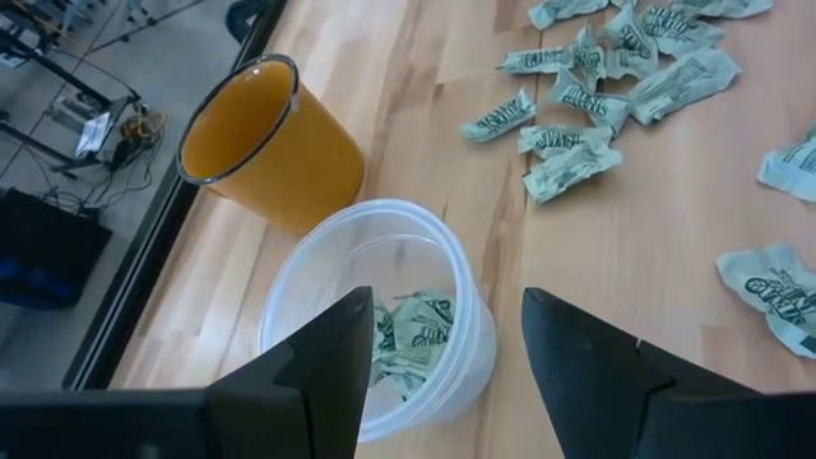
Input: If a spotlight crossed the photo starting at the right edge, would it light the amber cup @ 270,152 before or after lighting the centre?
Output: after
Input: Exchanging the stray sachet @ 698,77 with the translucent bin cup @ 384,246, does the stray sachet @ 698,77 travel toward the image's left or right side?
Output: left
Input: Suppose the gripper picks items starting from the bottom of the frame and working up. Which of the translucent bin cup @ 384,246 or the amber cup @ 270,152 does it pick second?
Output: the amber cup
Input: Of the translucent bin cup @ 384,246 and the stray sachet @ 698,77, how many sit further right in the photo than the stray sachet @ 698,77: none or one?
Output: none
